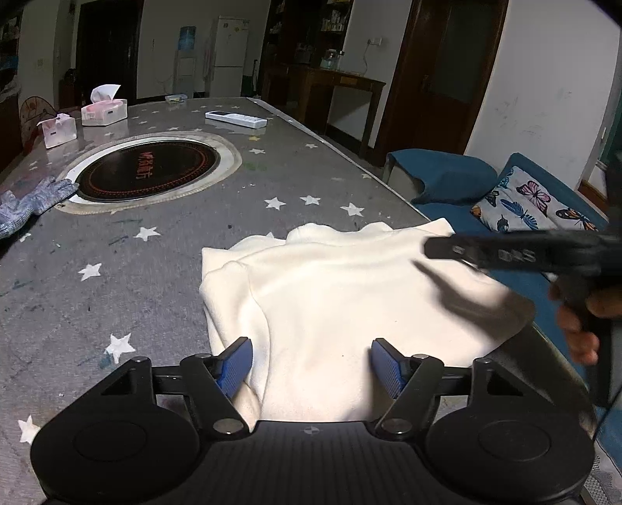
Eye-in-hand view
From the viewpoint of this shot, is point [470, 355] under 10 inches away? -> Yes.
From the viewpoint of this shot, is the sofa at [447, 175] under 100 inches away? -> Yes.
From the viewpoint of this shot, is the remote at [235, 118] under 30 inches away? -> Yes.
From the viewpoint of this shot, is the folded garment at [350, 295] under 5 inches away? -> No.
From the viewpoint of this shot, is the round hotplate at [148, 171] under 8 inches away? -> No.
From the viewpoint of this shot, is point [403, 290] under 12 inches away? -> Yes.
